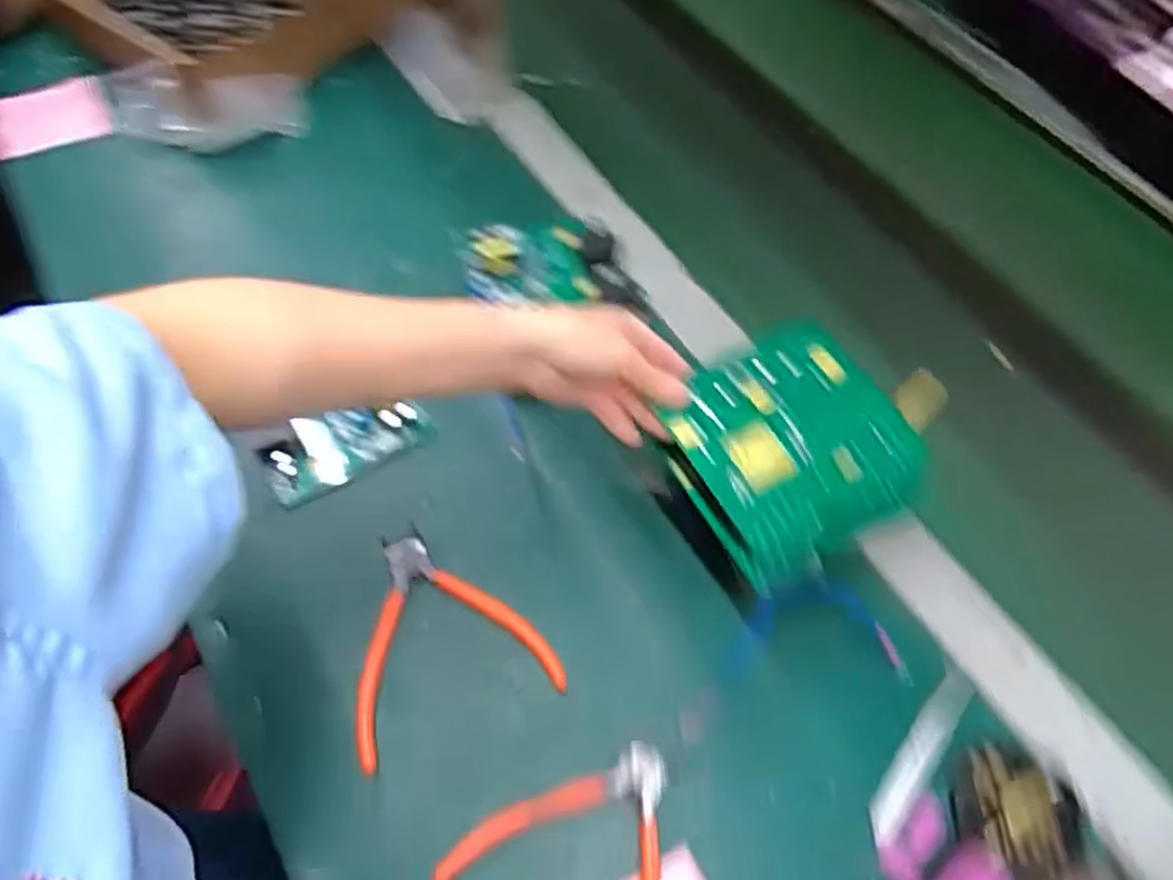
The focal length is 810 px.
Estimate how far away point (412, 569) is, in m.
0.489
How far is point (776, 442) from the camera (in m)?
0.459
